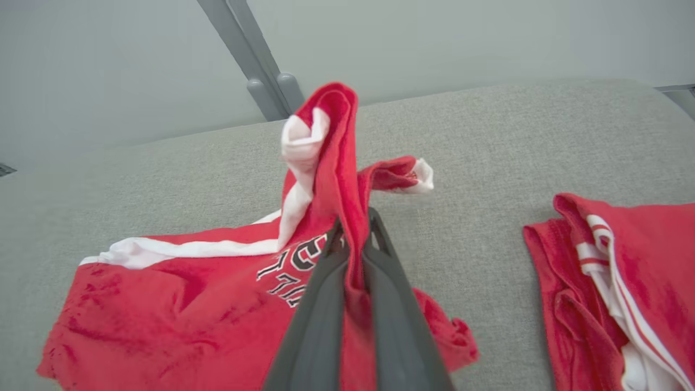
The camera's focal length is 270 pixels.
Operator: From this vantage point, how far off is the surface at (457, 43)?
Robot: 499 mm, roughly.
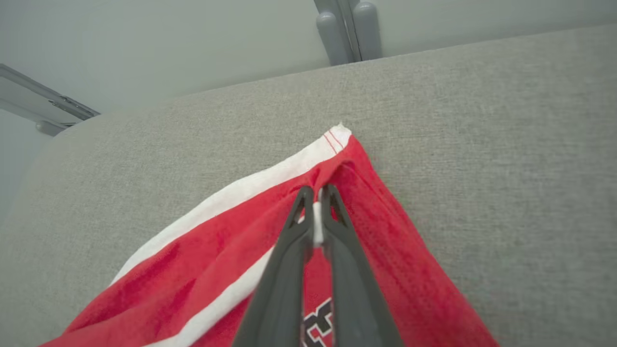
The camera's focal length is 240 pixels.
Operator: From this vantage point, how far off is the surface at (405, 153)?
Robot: 167 mm, roughly.
